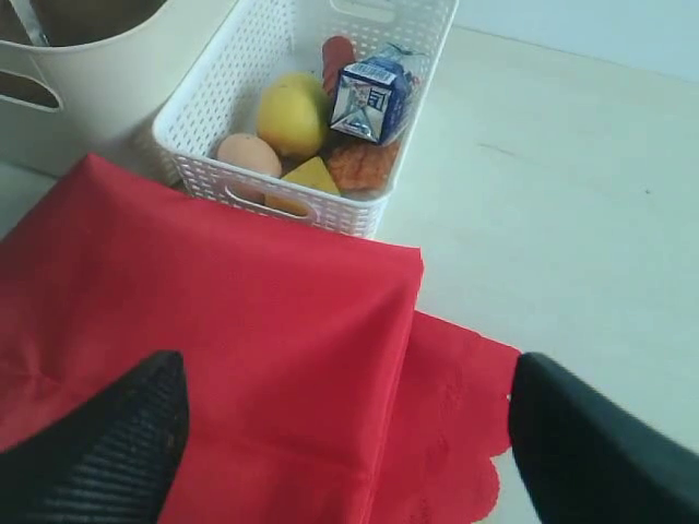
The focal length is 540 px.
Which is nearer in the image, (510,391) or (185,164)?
(510,391)

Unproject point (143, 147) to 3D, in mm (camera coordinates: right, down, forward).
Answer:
(-130, -60, 346)

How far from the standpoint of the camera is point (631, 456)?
3.02 inches

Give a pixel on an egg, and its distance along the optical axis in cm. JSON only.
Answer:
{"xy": [247, 154], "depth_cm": 36.8}

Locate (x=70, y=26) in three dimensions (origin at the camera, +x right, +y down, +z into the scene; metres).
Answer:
(-0.183, -0.142, 0.359)

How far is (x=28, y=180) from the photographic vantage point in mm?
396

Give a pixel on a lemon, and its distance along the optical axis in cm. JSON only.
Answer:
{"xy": [291, 108], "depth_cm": 37.6}

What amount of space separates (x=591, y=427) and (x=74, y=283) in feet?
1.024

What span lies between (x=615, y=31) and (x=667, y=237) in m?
0.195

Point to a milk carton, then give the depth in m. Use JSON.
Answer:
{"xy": [368, 99], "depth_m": 0.361}

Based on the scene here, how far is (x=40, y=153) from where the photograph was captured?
1.214 feet

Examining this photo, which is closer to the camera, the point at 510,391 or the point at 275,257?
the point at 510,391

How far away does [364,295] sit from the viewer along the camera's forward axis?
32.6cm

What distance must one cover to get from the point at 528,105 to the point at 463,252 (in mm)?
167

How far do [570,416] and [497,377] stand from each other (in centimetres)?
24.5

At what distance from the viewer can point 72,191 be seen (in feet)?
1.144

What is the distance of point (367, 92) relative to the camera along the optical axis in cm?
35.9

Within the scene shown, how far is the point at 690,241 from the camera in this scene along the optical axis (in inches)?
15.80

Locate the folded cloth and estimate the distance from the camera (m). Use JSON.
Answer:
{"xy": [220, 296], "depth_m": 0.319}

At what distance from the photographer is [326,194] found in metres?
0.296

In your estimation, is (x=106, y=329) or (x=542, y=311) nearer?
(x=106, y=329)
